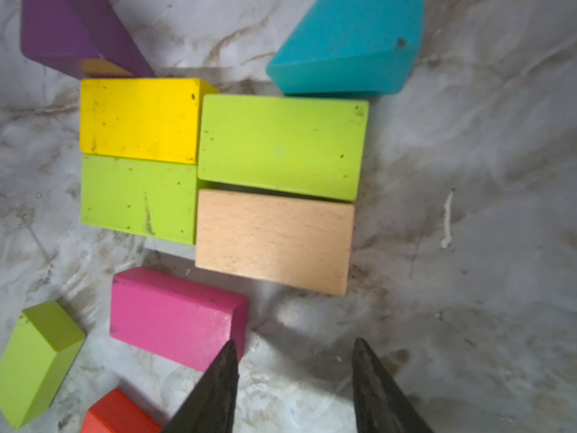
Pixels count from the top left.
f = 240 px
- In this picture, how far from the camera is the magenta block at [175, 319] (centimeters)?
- 10.1 cm
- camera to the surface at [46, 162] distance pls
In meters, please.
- 0.138 m
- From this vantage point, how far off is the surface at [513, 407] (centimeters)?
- 8.2 cm
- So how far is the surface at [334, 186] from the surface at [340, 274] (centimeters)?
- 2.7 cm
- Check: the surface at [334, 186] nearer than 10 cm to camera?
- yes
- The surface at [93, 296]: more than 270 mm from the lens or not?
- no
